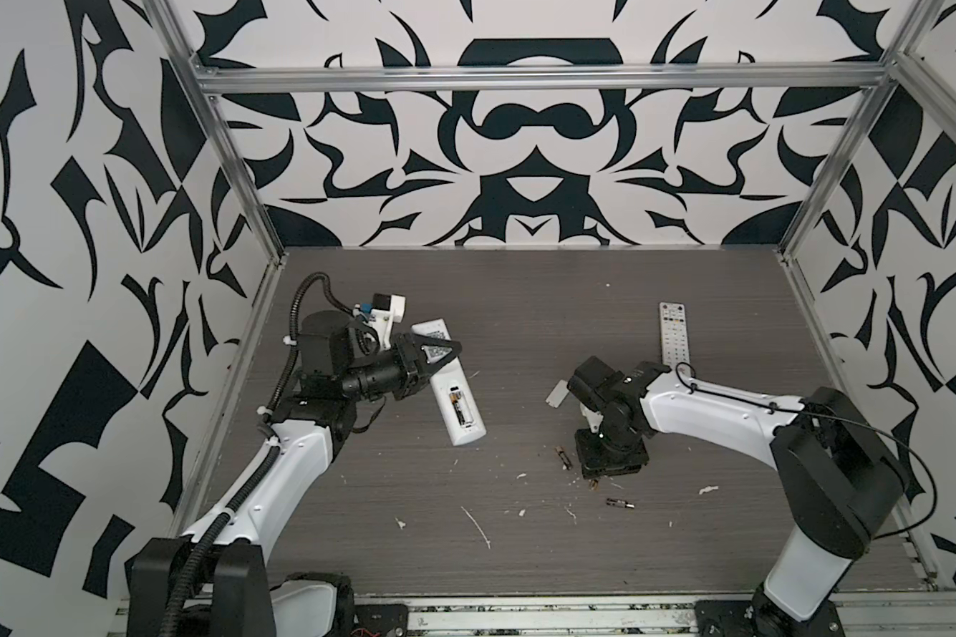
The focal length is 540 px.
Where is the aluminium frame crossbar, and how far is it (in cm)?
(207, 78), 93.9 cm
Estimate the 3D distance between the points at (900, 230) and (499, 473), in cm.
80.3
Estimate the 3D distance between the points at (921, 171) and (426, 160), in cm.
87.9
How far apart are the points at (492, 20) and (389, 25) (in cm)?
16.9
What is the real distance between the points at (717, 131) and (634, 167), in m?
0.17
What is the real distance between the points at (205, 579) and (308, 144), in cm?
84.3
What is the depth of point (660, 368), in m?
0.68
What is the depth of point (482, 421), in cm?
74.8
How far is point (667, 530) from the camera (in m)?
0.85
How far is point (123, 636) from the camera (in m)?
0.41
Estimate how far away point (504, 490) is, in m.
0.89
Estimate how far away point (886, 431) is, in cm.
96.6
